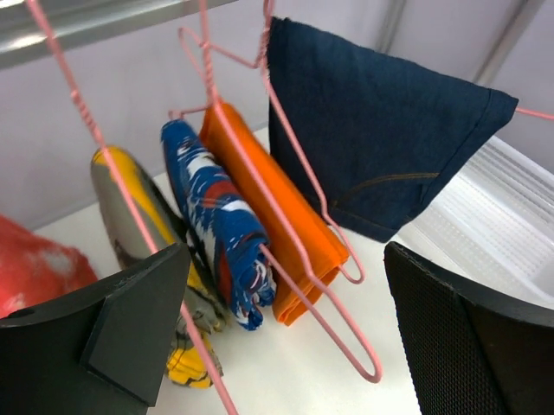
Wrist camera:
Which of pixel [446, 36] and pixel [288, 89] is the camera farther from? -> Pixel [446, 36]
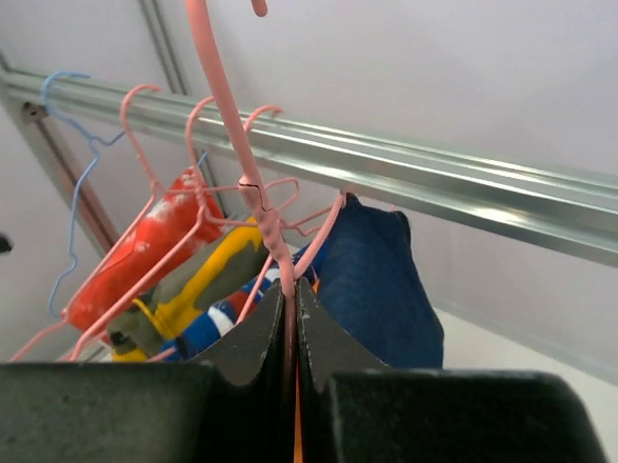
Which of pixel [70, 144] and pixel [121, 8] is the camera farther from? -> Pixel [121, 8]
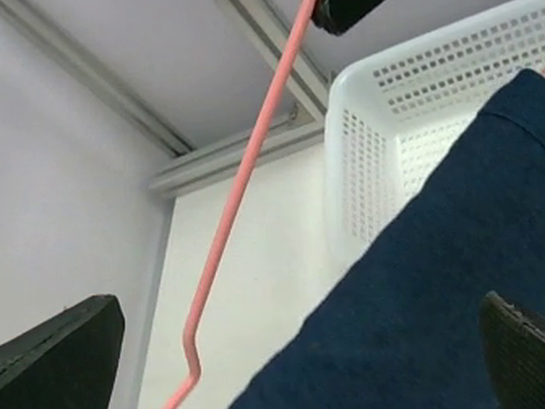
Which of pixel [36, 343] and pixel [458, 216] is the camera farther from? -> Pixel [458, 216]
